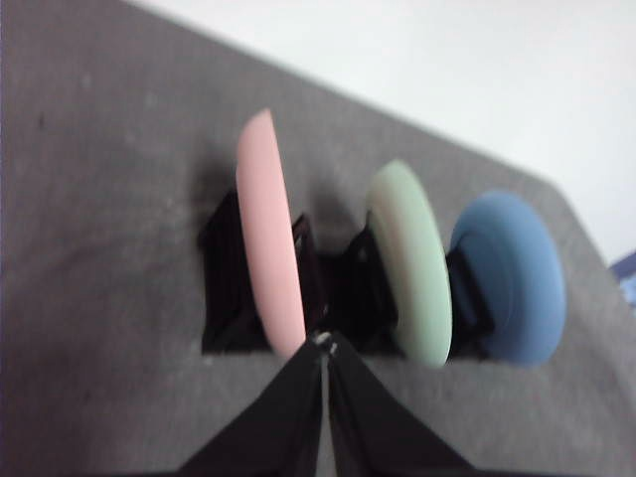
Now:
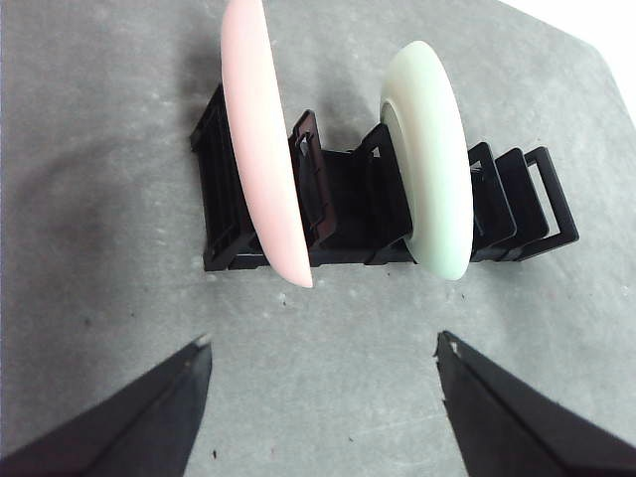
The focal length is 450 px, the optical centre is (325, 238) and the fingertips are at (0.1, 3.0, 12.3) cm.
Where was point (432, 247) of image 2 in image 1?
[416, 336]
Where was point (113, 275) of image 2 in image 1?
[116, 354]
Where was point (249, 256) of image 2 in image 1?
[246, 339]
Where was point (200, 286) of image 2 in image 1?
[196, 368]
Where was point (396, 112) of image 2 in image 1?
[379, 216]
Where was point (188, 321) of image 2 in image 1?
[182, 400]
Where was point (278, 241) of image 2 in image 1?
[280, 314]
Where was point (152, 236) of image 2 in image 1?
[155, 320]
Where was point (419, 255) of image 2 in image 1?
[404, 343]
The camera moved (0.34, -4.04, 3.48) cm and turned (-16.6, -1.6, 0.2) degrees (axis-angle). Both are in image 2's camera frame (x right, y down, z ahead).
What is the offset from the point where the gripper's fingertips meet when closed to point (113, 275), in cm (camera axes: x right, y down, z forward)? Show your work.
In image 1: (116, 354)
Lens distortion: small
Corrected for the turn = (116, 354) rotated by (16.6, 1.6, -0.2) degrees = (137, 221)
Shift in y = 221 − 275 = -54 px
Pixels from centre = 221 − 238 = -17 px
Depth = (focal length × move down − pixels from centre × move ahead) / shift = (450 × (-4.04) − (-17) × 3.48) / (-54) = (-1818 − (-59.16)) / (-54) = -1758.84 / (-54) = 32.6 cm
Right of the camera ≈ -15.2 cm
Down from the camera ≈ 2.7 cm
From the fingertips = (right, down, depth) − fingertips = (-15.2, 2.7, 32.6) − (0.1, 3.0, 12.3) = (-15.3, -0.3, 20.3) cm
Would closing now pinch that exact spot? no
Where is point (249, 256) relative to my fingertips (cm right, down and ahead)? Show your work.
In image 1: (246, 339)
Lens distortion: small
Corrected for the turn = (246, 339) rotated by (16.6, 1.6, -0.2) degrees = (261, 207)
Shift in y = 207 − 256 = -49 px
Pixels from centre = 207 − 238 = -31 px
Depth = (focal length × move down − pixels from centre × move ahead) / shift = (450 × (-4.04) − (-31) × 3.48) / (-49) = (-1818 − (-107.88)) / (-49) = -1710.12 / (-49) = 34.9 cm
Right of the camera = (x − centre x) × depth / focal length = (249 − 325) × 34.9 / 450 = -5.9 cm
Down from the camera = (y − centre y) × depth / focal length = (256 − 238) × 34.9 / 450 = 1.4 cm
From the fingertips = (right, down, depth) − fingertips = (-5.9, 1.4, 34.9) − (0.1, 3.0, 12.3) = (-6.0, -1.6, 22.6) cm
Would closing now pinch that exact spot? no
